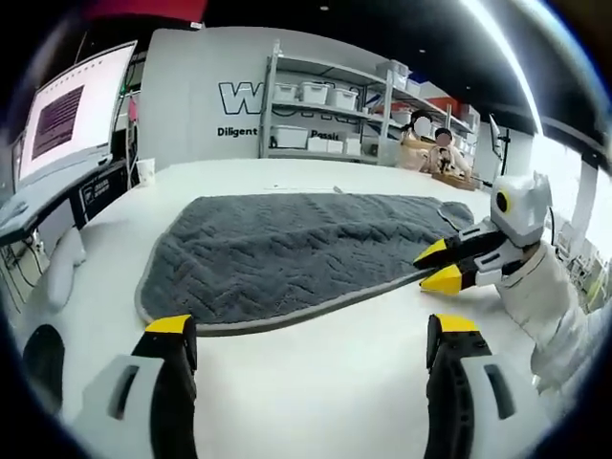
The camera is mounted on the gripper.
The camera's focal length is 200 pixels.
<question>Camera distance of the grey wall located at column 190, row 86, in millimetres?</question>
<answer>1750 millimetres</answer>
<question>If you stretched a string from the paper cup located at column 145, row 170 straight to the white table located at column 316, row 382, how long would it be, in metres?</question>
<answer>0.689 metres</answer>
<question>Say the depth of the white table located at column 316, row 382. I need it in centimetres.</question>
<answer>10.6 centimetres</answer>
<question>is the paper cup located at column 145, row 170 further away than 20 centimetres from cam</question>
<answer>Yes</answer>
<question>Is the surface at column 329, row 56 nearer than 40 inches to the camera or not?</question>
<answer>No</answer>
